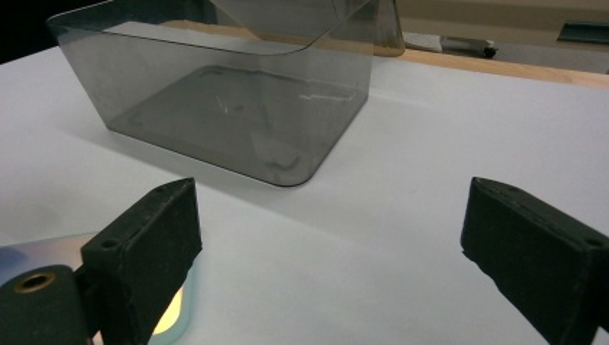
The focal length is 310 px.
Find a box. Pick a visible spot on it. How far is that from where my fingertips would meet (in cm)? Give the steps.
Where the fingertips would meet: at (328, 196), depth: about 11.2 cm
Box: at (227, 79), depth: about 18.2 cm
Forward = object depth - fingertip depth = 18.2 - 11.2 = 7.0 cm
Right of the fingertips: about -5.3 cm
Down from the fingertips: about -6.3 cm
Straight-line distance = sqrt(forward^2 + right^2 + down^2) = sqrt(7.0^2 + (-5.3)^2 + (-6.3)^2) = 10.8 cm
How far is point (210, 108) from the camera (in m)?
0.206
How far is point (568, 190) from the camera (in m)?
0.210
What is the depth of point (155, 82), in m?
0.215
